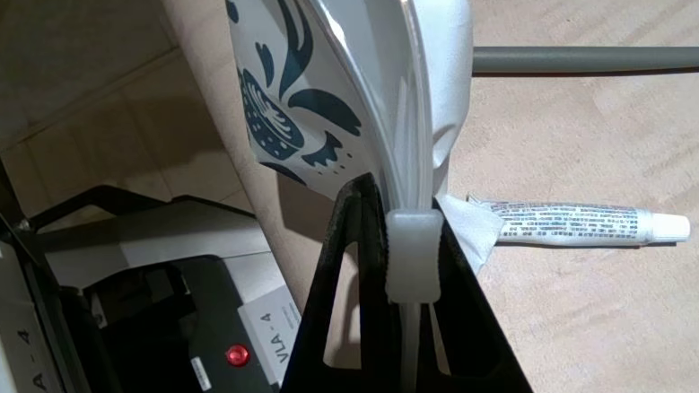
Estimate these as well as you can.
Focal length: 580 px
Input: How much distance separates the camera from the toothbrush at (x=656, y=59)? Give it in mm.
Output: about 214 millimetres
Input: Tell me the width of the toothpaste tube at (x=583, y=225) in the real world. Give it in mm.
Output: about 15 millimetres
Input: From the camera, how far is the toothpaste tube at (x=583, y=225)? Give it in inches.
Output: about 7.8 inches
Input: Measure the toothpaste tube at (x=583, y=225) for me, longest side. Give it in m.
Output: about 0.063 metres
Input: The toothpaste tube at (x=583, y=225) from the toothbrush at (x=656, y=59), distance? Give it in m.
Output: about 0.072 metres
